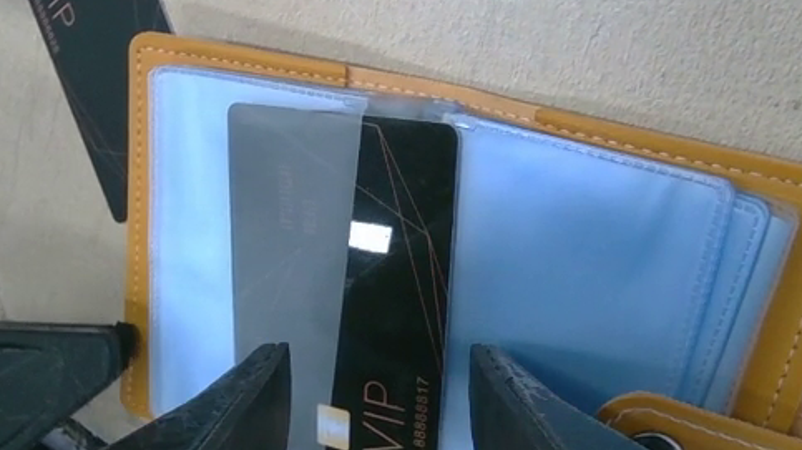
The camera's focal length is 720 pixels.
Compute the distance between the fingertips and the thin credit card at (x=389, y=376). Tell me briefly.
Close to 14 millimeters.
